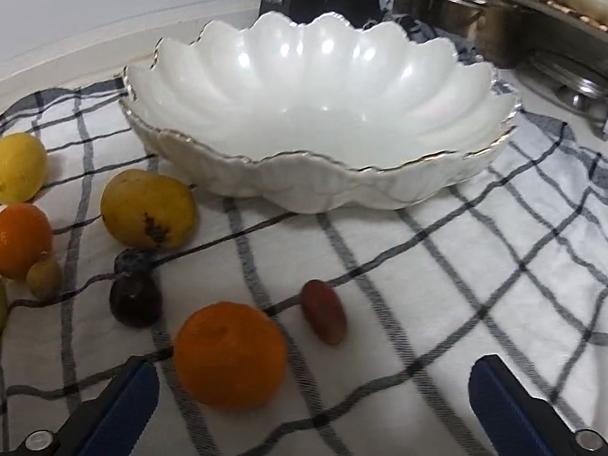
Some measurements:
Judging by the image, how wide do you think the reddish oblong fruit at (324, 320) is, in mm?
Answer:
19 mm
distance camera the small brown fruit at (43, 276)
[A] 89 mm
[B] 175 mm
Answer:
B
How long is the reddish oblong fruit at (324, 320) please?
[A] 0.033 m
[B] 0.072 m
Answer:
A
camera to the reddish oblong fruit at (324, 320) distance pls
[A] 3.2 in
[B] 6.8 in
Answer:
B
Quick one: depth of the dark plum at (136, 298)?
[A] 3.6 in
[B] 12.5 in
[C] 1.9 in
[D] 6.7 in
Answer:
D
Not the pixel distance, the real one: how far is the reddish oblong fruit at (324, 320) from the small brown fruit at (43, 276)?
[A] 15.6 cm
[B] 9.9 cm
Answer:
A
